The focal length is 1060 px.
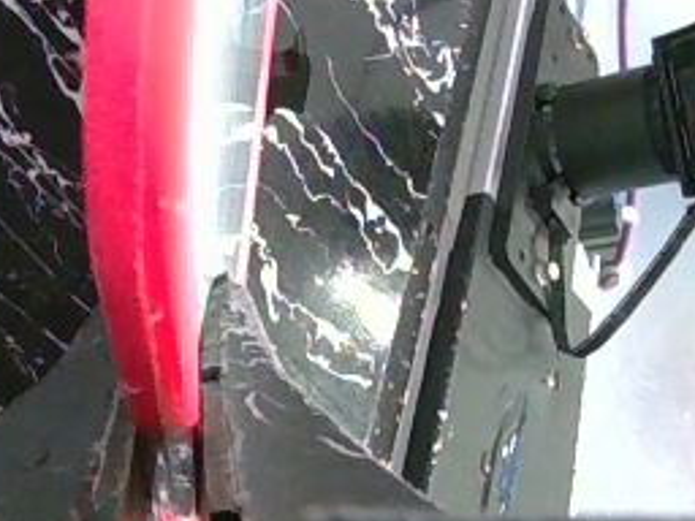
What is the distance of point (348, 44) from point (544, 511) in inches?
9.52

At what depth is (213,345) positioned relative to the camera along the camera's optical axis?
124 mm

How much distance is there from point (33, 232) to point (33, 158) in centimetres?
2.2

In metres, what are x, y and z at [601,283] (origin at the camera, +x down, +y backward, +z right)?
(0.012, -0.632, 0.141)

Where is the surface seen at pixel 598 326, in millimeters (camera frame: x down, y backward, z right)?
(34, -599, 132)

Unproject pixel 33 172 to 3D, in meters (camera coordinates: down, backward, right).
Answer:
(-0.026, -0.303, -0.092)

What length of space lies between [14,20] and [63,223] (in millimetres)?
63

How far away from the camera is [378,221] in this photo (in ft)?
1.50

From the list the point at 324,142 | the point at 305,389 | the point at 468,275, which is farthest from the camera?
the point at 468,275

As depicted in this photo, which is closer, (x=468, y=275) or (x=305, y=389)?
(x=305, y=389)

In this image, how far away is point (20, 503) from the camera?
77 mm

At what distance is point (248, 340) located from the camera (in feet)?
0.42

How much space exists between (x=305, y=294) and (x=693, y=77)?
236 mm

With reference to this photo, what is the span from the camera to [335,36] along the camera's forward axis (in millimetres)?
452

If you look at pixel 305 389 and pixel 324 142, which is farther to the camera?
pixel 324 142

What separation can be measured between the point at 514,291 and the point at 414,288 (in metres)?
0.09

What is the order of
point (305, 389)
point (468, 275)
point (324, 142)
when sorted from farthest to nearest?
point (468, 275), point (324, 142), point (305, 389)

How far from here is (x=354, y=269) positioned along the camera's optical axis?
1.433ft

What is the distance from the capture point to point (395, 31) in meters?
0.49

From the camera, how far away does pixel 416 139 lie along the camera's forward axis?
494 millimetres

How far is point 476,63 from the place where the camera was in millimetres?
558

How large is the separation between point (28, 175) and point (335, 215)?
15.7cm

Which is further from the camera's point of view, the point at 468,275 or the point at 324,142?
the point at 468,275
